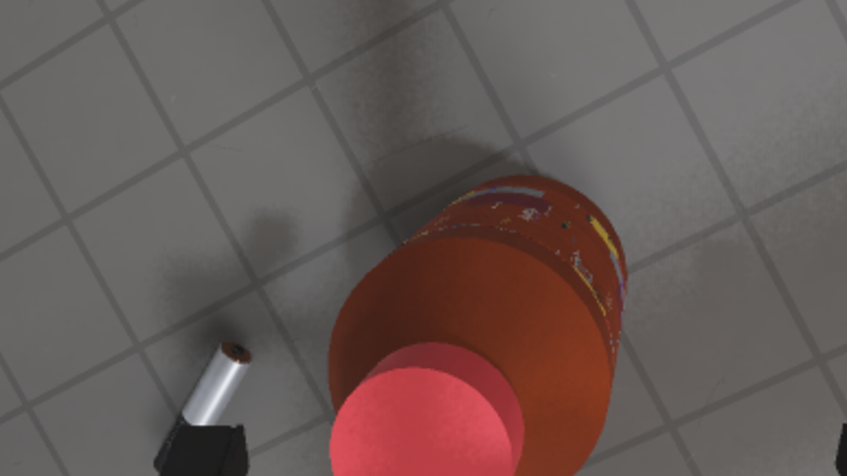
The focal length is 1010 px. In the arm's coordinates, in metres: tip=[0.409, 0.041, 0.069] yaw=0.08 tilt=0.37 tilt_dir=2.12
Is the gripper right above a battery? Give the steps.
Battery: pixel (211, 393)
Where the gripper would land: (548, 423)
Gap right in the image ≈ -0.108 m
Gap up in the image ≈ -0.034 m, ignoring height (the point only appears above the landing spot because of the viewpoint)
Image right, in the arm's axes = (cos(yaw), sin(yaw)) = (cos(0.08), sin(0.08)) = (0.997, 0.080)
Image up, in the arm's axes = (-sin(yaw), cos(yaw)) = (-0.080, 0.997)
Move = gap right × image right + gap up × image up = -0.108 × (0.997, 0.080) + (-0.034) × (-0.080, 0.997) = (-0.105, -0.043) m
Goal = tip + move = (0.409, 0.041) + (-0.105, -0.043) = (0.304, -0.002) m
Distance to move = √((-0.105)² + (-0.043)²) = 0.113 m
Lined up (within 0.02 m)? 0.113 ≥ 0.02, so no
